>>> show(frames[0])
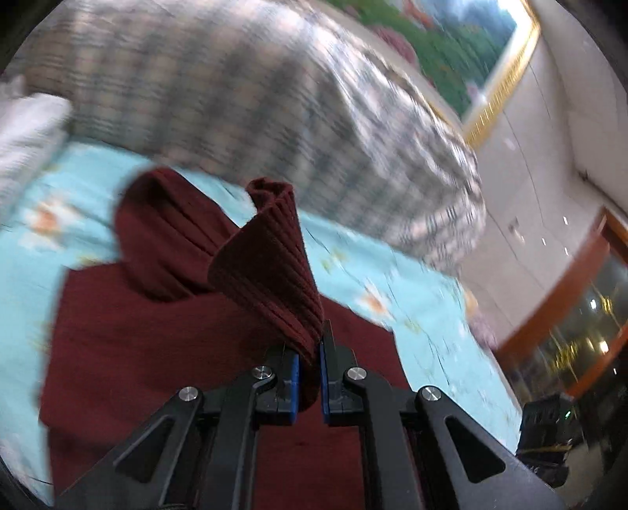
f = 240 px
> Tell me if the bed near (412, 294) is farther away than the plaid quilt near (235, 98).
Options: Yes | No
Yes
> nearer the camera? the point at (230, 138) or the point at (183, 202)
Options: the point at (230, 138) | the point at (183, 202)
the point at (183, 202)
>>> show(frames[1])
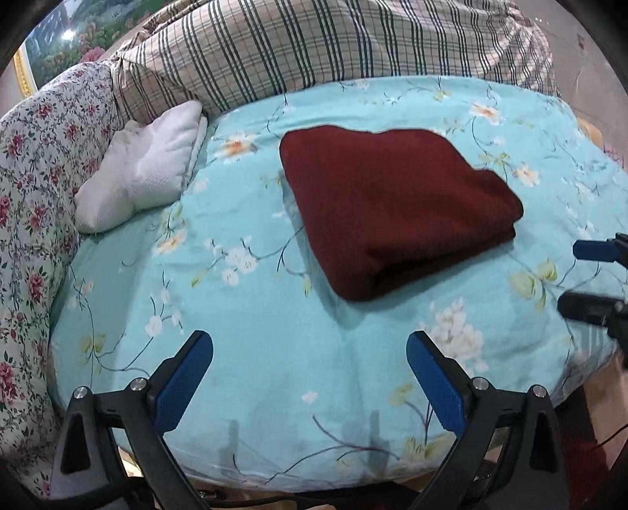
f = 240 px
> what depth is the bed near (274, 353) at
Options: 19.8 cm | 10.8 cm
19.8 cm
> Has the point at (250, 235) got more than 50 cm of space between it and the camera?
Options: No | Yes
No
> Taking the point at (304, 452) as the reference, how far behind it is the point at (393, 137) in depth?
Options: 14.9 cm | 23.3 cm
14.9 cm
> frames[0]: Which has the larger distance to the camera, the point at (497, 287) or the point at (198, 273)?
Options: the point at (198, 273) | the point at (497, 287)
the point at (497, 287)
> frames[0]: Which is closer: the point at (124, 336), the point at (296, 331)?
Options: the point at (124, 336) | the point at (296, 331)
the point at (296, 331)
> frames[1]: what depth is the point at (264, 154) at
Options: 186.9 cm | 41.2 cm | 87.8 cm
41.2 cm
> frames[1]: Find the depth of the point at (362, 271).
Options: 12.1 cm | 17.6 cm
17.6 cm
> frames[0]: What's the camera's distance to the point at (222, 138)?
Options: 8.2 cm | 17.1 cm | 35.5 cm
35.5 cm
